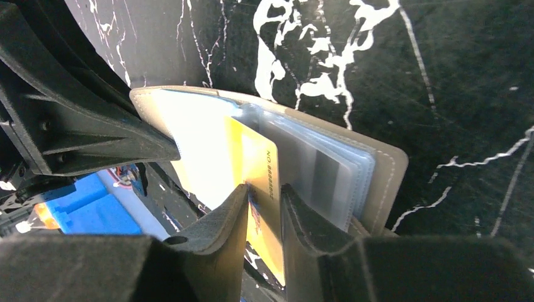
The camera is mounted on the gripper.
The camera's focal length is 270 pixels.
Relative to the jaws, the side-to-side position of the gold card at (252, 150) is 0.5 centimetres to the left.
Looking down the gripper's axis, the fingertips are behind the gold card at (252, 150) by 0.6 centimetres.
